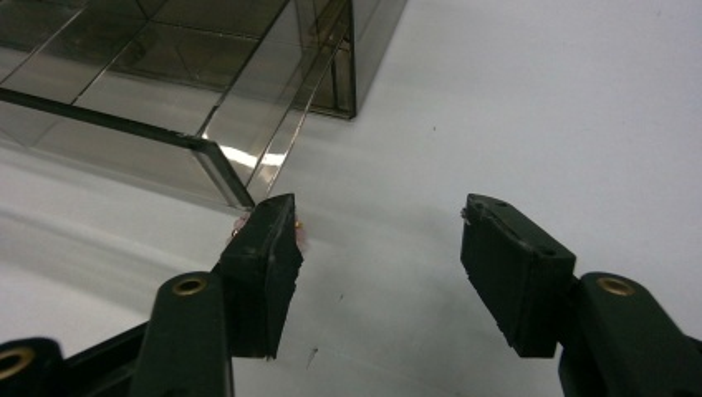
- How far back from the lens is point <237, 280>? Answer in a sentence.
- Point <237, 280> sits 2.5 in from the camera.
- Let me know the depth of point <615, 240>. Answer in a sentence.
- The camera depth at point <615, 240> is 4.8 in.
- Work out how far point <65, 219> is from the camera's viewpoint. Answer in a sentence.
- Point <65, 219> lies at roughly 5.3 in from the camera.
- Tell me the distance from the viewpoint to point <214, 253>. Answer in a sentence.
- Judging by eye, point <214, 253> is 4.9 in from the camera.
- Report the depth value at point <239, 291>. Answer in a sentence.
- Along the camera's viewing axis, point <239, 291> is 2.5 in out.
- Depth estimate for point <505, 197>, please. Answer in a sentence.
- The camera depth at point <505, 197> is 5.2 in.
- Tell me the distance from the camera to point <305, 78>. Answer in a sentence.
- From the lens, point <305, 78> is about 4.6 in away.
